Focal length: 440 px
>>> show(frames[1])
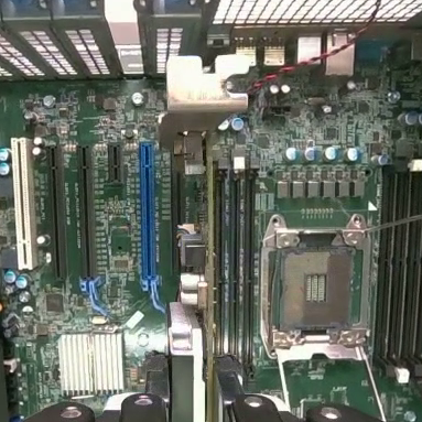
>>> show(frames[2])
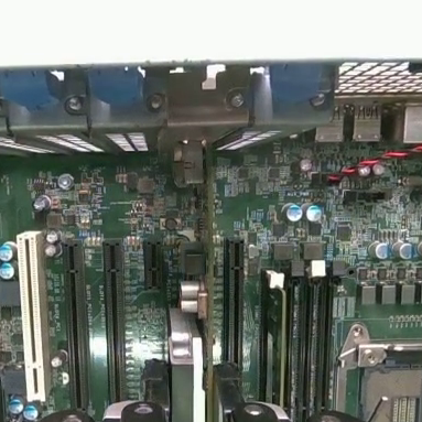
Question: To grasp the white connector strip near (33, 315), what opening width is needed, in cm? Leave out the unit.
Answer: 1.3

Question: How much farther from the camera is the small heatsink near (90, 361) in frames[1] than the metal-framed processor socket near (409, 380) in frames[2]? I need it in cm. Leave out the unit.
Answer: 7.1

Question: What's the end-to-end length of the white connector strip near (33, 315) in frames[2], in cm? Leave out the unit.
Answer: 8.7

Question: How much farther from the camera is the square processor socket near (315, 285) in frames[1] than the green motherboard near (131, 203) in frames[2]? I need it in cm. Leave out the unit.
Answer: 8.2

